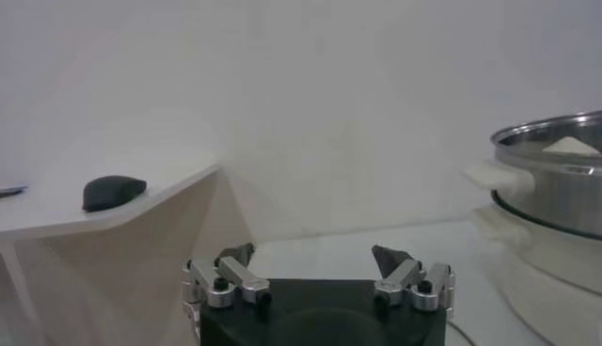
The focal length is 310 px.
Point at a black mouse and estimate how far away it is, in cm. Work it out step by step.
Location: (111, 190)
Opposite edges: (83, 197), (146, 184)
Size in pixels = sqrt((146 - 83)**2 + (197 - 184)**2) = 64 px
Real size ~ 9.0 cm
Distance = focal length * real size / size in pixels = 310 * 9.0 / 64 = 43.6 cm
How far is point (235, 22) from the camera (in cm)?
62.1
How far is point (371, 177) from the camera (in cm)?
66.9
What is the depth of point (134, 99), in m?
0.691
